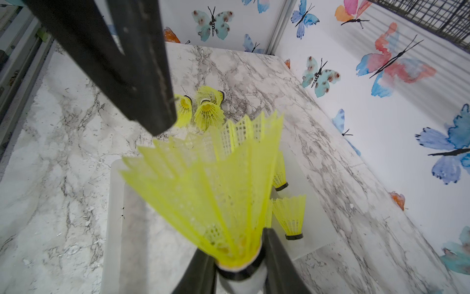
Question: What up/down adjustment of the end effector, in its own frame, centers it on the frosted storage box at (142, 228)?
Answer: down: 107 mm

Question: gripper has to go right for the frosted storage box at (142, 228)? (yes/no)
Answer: no

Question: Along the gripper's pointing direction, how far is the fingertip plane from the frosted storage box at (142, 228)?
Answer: 90 mm

